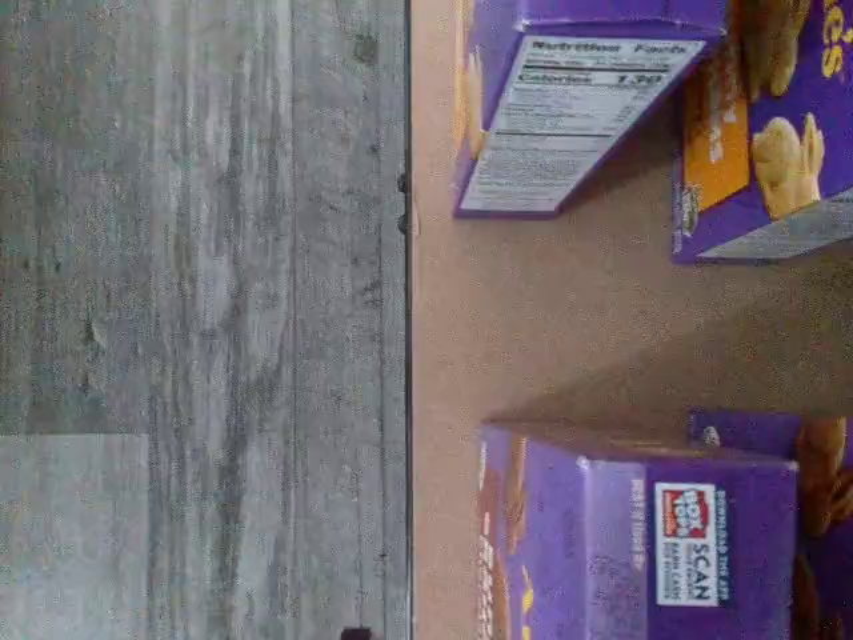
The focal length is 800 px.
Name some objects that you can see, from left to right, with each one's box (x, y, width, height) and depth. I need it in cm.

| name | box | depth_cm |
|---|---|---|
| purple snack box | [454, 0, 272, 219] | 21.1 |
| purple snack box | [477, 424, 320, 216] | 17.1 |
| purple snack box | [673, 0, 180, 263] | 28.4 |
| purple snack box | [689, 409, 164, 228] | 24.9 |

